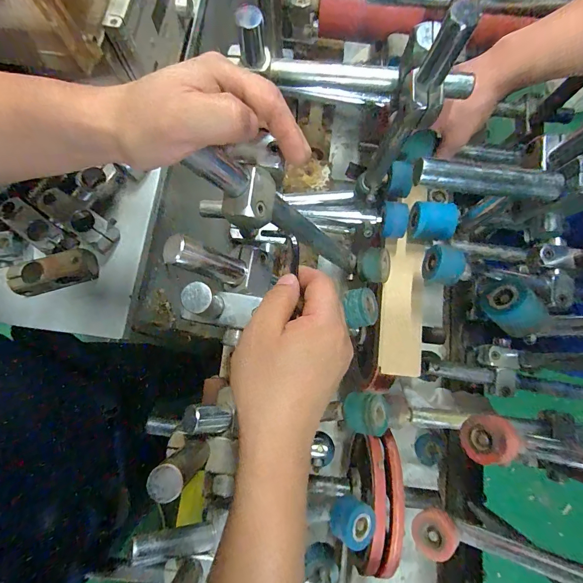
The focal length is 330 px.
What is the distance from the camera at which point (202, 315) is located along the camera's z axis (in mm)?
293

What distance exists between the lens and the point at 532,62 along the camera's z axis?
36.0 cm

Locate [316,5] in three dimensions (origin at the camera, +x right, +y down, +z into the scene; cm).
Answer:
(3.7, -42.0, 49.2)

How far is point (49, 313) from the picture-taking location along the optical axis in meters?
0.393

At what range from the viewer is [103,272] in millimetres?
396

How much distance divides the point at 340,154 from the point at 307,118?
152 millimetres

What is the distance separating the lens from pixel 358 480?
0.533 m

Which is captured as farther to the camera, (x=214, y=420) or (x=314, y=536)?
(x=314, y=536)

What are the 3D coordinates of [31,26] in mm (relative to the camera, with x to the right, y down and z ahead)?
(-201, -205, 259)

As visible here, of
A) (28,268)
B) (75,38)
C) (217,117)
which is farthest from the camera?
(28,268)

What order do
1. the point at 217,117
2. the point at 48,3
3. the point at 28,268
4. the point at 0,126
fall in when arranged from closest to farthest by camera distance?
the point at 217,117 < the point at 0,126 < the point at 48,3 < the point at 28,268

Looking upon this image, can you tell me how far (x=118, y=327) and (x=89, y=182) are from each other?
0.179 metres

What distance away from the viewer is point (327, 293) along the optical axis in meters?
0.242

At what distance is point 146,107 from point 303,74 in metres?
0.220

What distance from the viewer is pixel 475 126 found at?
1.362ft

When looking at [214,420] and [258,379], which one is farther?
[214,420]

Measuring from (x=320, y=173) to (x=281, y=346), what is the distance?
450 millimetres

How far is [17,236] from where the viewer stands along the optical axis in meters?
0.380

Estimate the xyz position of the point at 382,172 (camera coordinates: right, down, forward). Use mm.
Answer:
(125, -164, 461)

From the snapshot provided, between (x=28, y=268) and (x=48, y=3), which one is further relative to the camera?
(x=28, y=268)

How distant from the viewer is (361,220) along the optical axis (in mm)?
465

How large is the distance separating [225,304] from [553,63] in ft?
1.397

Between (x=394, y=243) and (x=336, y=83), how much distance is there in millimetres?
219
